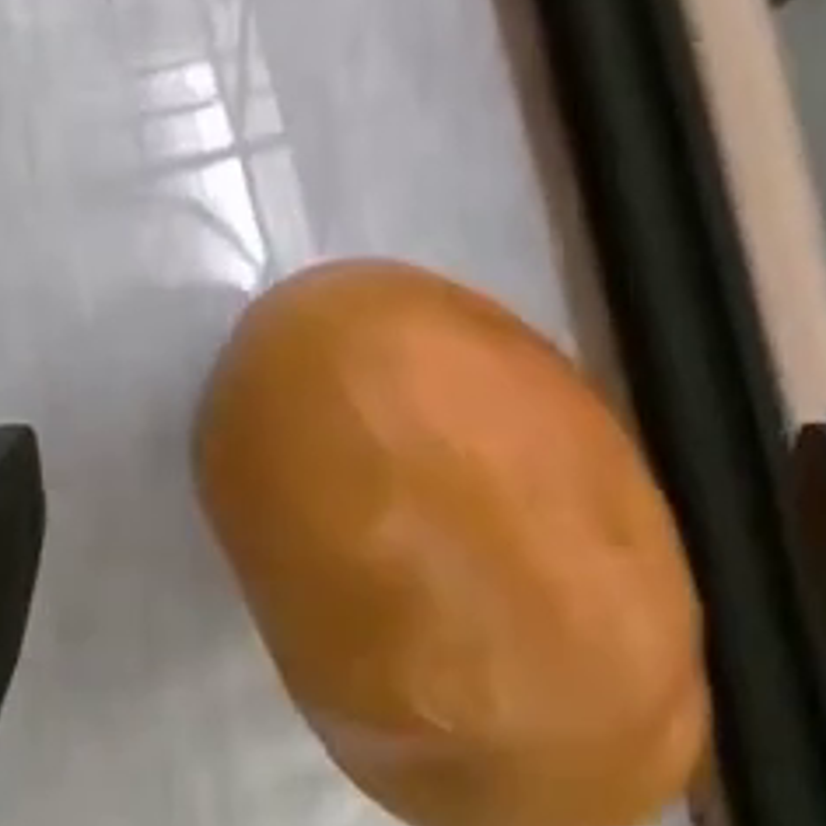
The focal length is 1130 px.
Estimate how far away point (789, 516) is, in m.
0.210
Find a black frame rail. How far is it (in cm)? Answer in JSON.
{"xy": [649, 316], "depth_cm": 21.6}
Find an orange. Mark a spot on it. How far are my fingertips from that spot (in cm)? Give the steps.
Where the fingertips would meet: at (420, 478), depth ≈ 10.9 cm
Orange: at (456, 540), depth ≈ 15.3 cm
Forward = object depth - fingertip depth = 15.3 - 10.9 = 4.4 cm
Right of the fingertips ≈ 0.9 cm
Down from the fingertips ≈ 1.6 cm
Distance = √(forward² + right² + down²) = √(4.4² + 0.9² + 1.6²) = 4.8 cm
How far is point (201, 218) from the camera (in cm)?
21.6
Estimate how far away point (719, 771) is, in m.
0.220
